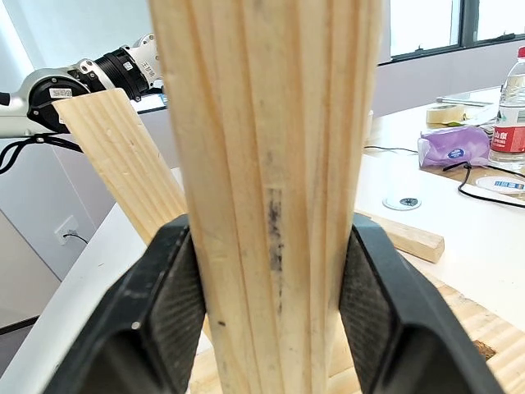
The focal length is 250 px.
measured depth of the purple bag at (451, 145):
527 mm
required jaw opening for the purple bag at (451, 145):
80 mm
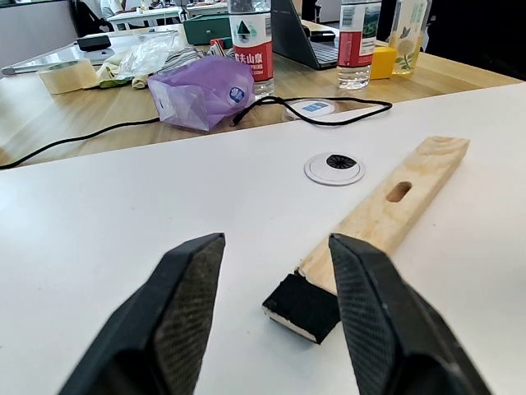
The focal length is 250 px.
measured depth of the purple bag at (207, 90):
357 mm
